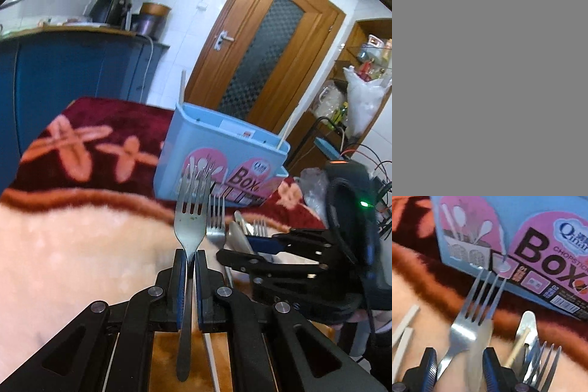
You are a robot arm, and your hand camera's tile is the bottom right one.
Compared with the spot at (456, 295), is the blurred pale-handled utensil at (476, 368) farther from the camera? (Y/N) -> N
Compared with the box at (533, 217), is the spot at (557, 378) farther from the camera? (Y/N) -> Y
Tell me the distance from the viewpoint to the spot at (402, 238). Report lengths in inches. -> 8
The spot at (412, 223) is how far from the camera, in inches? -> 8
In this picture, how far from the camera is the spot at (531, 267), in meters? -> 0.13
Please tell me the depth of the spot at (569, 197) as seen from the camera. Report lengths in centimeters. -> 8
